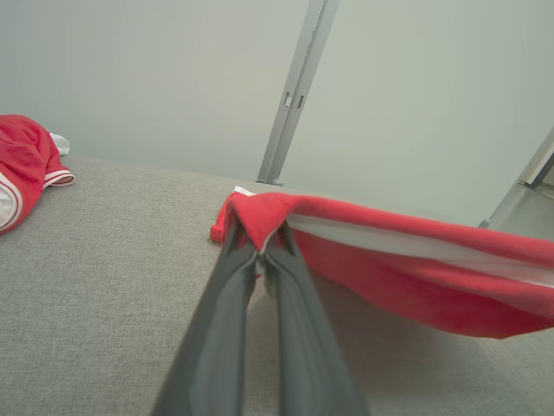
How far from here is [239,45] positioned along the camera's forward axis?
644 millimetres

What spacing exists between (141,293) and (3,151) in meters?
0.21

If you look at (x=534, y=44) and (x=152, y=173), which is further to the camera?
(x=534, y=44)

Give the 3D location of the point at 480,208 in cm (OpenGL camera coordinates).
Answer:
(83.6, 0.0, -122.2)

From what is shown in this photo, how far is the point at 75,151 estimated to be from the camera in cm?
65.0

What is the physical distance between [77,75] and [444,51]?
0.96 m

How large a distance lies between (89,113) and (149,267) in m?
0.56

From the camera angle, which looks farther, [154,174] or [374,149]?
[374,149]

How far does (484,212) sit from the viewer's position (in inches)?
48.97

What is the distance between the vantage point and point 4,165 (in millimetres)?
254

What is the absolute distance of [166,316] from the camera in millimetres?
223

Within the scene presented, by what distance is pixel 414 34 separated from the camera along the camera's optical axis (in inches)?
30.00

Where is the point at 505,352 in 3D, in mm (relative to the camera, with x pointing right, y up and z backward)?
(253, -160, -329)

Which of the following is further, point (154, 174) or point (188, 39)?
point (188, 39)

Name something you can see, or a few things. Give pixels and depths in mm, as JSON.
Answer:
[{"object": "pale wall", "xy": [112, 69], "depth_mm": 587}]

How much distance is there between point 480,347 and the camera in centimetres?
32.0

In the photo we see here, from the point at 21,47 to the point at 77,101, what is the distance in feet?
0.47

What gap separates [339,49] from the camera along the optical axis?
728mm
